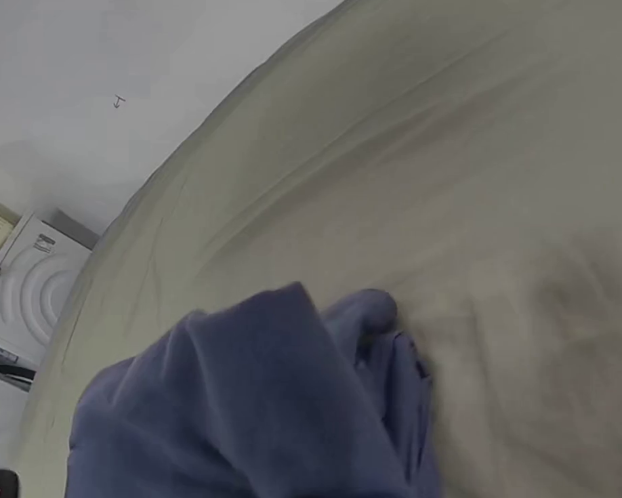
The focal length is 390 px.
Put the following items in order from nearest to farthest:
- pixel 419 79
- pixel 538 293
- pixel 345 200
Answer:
pixel 538 293 → pixel 345 200 → pixel 419 79

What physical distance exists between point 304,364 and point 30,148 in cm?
163.7

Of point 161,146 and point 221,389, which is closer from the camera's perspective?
point 221,389

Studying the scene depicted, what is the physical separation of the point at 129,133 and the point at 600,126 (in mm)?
1361

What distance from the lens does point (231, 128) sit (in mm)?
629

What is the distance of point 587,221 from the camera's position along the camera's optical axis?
116 millimetres

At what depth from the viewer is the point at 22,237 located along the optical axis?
1.232 metres

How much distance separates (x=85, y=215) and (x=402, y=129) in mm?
1609

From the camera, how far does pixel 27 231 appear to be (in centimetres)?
125.9

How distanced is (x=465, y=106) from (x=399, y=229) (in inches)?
3.63

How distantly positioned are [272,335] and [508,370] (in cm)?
7.4

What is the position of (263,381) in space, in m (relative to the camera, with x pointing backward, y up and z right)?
(-0.098, -0.035, -0.013)

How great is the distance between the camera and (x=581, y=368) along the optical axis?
0.296 feet

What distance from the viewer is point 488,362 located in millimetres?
112

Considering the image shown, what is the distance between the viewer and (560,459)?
0.257 ft

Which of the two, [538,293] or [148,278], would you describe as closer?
[538,293]

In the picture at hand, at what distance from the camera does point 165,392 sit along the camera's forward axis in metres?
0.113

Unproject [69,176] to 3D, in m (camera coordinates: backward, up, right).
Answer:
(-1.344, 0.344, -0.937)

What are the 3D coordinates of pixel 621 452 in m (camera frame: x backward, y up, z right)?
(-0.068, -0.045, 0.082)

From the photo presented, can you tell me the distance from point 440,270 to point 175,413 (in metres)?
0.113

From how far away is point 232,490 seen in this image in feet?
0.322

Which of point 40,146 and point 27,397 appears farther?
point 40,146

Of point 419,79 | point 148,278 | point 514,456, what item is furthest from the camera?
point 148,278
